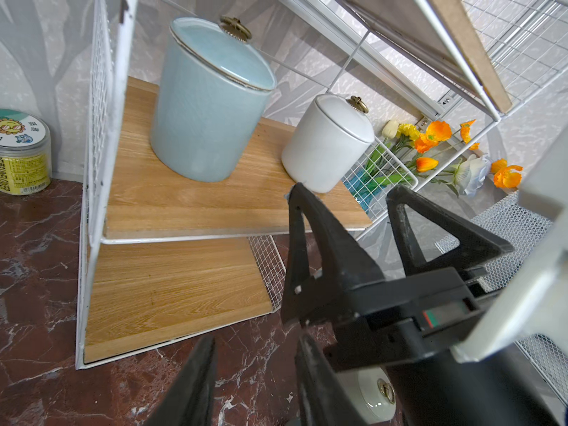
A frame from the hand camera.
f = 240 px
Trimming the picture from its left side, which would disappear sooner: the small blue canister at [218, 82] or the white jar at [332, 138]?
The small blue canister.
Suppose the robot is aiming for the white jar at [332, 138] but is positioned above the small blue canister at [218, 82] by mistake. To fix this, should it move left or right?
Right.
